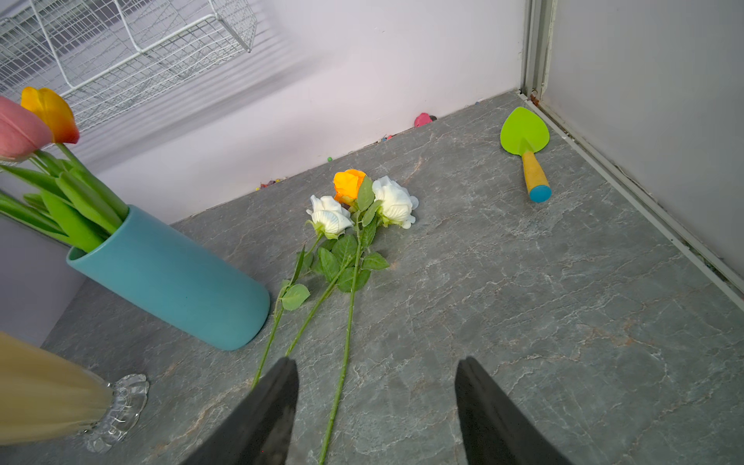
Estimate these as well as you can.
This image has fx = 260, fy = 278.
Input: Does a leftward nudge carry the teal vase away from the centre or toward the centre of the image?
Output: Away from the centre
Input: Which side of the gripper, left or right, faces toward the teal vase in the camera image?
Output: Left
